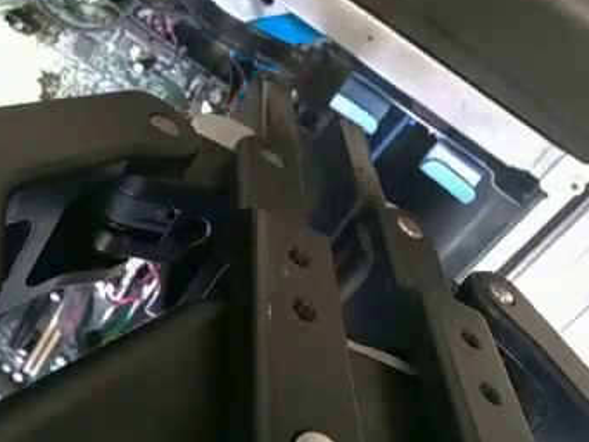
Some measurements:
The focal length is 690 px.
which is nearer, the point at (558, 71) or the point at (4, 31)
The point at (558, 71).
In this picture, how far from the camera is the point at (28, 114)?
9.4 centimetres.
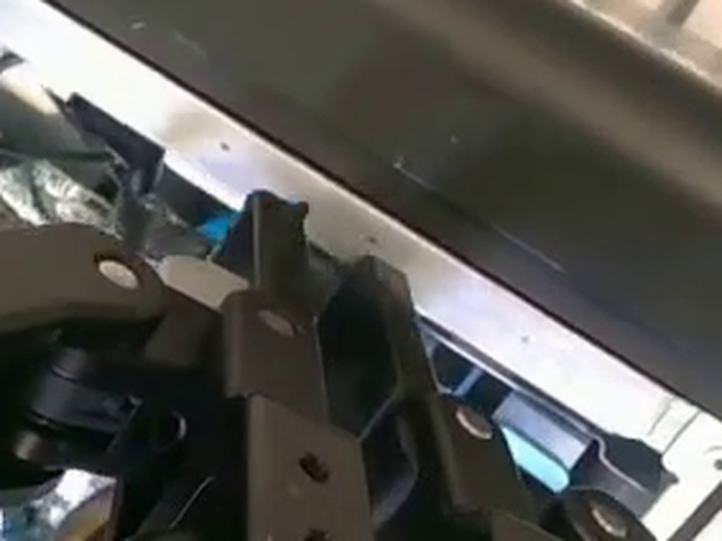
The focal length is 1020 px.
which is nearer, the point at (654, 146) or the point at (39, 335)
The point at (39, 335).
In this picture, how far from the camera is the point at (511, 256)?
15.1 centimetres.
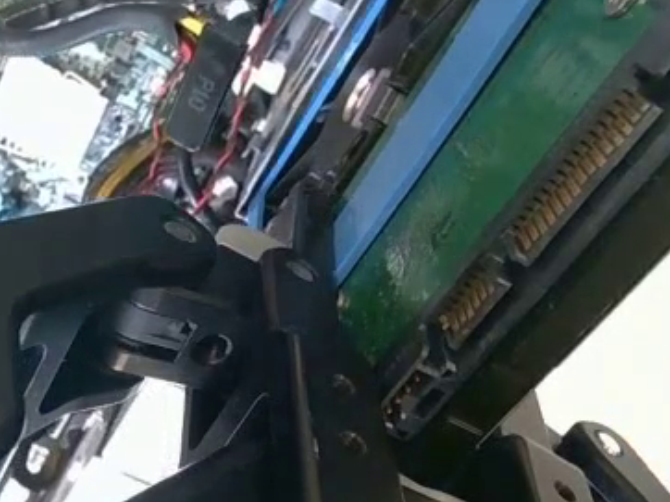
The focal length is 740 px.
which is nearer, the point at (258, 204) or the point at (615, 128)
The point at (615, 128).
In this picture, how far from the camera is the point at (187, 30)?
30.8 centimetres.
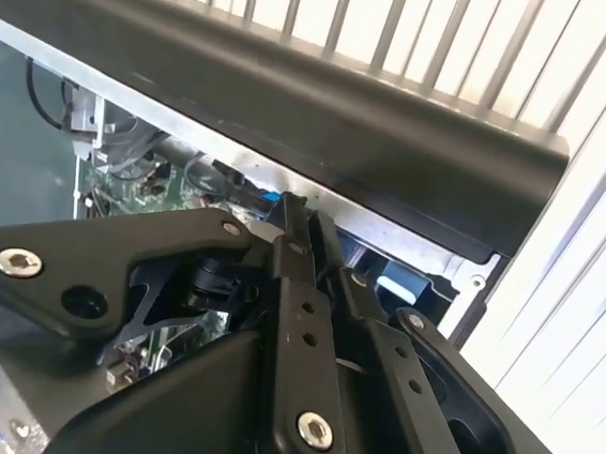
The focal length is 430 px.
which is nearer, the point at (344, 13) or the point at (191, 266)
The point at (191, 266).
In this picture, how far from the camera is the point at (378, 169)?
14.3 centimetres.
